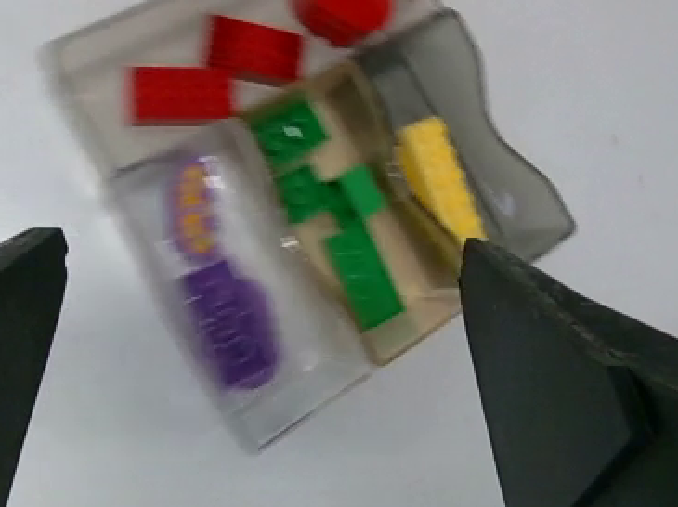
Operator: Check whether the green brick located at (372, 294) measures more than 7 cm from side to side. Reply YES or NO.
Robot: NO
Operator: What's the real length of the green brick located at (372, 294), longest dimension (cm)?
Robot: 6.1
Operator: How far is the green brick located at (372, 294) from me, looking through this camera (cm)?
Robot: 45.3
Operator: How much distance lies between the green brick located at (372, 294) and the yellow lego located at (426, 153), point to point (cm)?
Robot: 9.4
